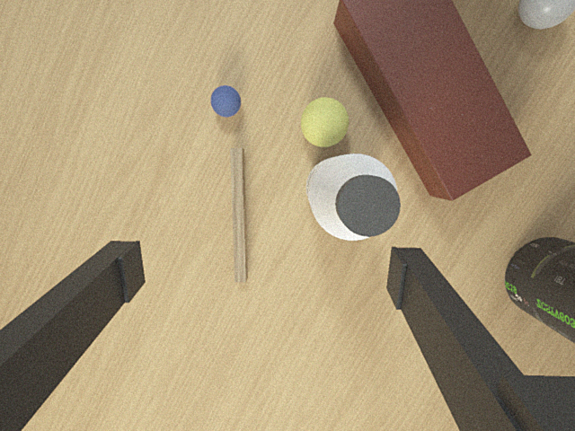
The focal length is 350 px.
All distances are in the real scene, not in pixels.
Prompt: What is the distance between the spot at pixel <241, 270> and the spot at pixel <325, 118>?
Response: 151 millimeters.

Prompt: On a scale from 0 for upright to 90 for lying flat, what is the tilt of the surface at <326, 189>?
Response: 24°.

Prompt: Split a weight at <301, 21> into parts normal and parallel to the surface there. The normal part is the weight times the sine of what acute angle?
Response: 90°.

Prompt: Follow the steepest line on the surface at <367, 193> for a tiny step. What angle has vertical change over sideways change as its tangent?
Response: 0°.

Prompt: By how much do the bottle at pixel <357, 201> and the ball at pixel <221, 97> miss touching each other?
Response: 81 millimeters.

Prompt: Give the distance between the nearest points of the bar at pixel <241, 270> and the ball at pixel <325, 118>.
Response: 54 millimeters.

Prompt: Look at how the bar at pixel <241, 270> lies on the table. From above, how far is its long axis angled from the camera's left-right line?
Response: 89°.

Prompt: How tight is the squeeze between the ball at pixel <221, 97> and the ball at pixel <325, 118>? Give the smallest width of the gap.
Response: 53 millimeters.

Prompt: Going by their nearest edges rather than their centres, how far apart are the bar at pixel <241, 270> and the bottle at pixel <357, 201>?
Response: 55 millimeters.

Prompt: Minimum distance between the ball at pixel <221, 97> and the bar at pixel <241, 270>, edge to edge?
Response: 27 millimeters.

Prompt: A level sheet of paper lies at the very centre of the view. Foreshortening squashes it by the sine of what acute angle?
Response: 82°.

